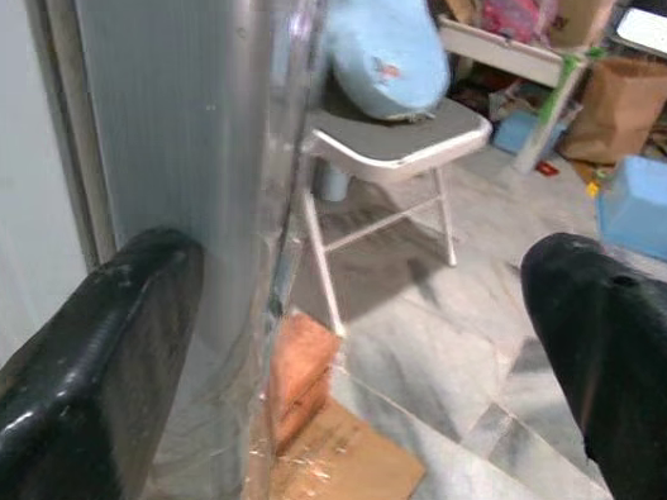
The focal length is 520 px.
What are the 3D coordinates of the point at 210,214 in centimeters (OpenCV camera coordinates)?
(-2.3, -0.7, 9.9)

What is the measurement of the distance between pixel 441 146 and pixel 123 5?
3.158 feet

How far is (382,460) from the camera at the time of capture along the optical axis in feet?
3.121

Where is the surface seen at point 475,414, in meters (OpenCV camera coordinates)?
(0.287, 0.333, 1.050)

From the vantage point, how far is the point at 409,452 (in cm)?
97.3

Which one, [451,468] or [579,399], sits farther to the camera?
[451,468]

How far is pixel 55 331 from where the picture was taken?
6.6 centimetres

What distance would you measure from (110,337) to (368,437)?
3.216 ft

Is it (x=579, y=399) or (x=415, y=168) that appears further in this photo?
(x=415, y=168)

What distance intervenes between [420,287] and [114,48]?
1.249 metres

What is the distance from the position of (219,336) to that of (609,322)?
0.076 metres

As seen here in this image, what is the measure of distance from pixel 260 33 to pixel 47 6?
0.037 meters

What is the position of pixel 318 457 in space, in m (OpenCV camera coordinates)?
(-0.027, 0.374, 0.939)

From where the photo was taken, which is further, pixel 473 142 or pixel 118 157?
pixel 473 142

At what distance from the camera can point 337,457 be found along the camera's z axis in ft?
3.095

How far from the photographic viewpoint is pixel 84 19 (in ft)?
0.291

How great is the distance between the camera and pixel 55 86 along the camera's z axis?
0.306 ft

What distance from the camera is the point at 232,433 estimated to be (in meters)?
0.155

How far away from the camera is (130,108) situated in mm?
89

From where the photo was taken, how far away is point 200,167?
0.093 metres

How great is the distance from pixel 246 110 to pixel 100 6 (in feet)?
0.091

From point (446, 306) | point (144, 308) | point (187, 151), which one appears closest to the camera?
point (144, 308)

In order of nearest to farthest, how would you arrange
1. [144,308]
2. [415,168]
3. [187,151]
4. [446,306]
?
1. [144,308]
2. [187,151]
3. [415,168]
4. [446,306]
